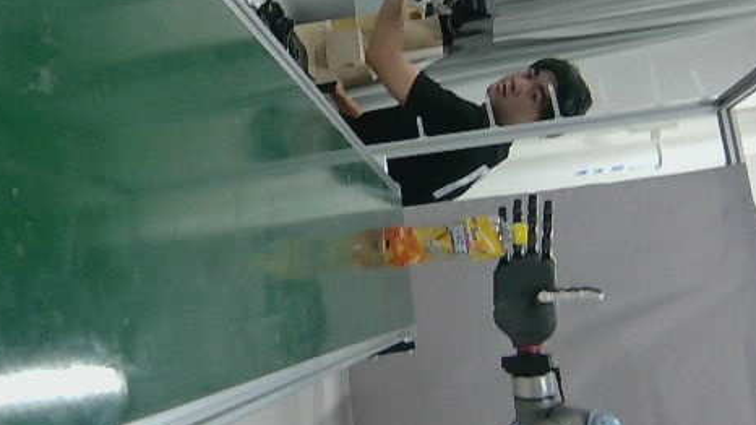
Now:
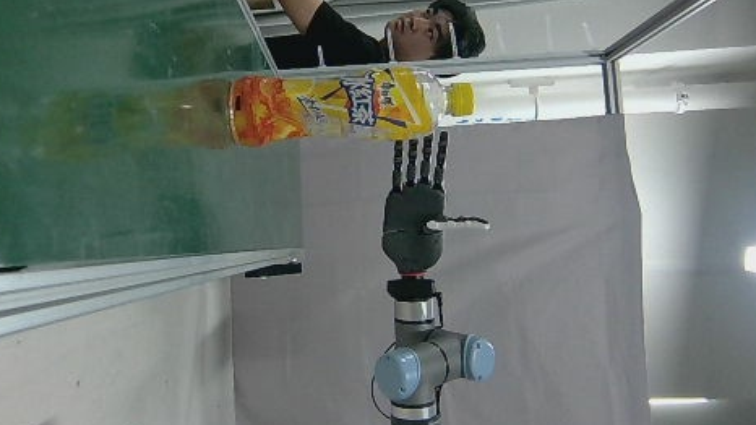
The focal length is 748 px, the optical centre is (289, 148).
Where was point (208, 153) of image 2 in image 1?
[296, 268]
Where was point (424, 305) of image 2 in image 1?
[542, 381]
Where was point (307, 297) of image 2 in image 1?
[424, 372]
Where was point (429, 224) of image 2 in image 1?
[540, 296]
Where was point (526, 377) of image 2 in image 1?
out of view
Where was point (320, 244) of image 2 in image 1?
[431, 319]
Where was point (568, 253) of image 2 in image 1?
[700, 316]
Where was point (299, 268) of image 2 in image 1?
[412, 346]
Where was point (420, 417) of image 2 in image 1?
out of view
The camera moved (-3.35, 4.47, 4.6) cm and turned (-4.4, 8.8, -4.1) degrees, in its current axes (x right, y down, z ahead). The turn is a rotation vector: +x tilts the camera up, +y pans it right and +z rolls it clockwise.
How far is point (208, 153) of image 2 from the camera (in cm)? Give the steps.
Match in image 1: (296, 268)
Lens distortion: small
Without the rotation = (296, 268) rotated by (4.4, -8.8, 4.1) degrees = (174, 207)
Shift in y = 207 - 153 = 54 px
Pixels from centre = 207 - 148 = 59 px
Depth = (focal length × move down - pixels from centre × move ahead) / shift = (748 × 4.47 - 59 × 4.6) / 54 = (3343.56 - 271.4) / 54 = 3072.16 / 54 = 56.9 cm
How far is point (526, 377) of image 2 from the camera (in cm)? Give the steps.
Match in image 1: out of view, so can't triangulate
Estimated depth ≈ 167.2 cm
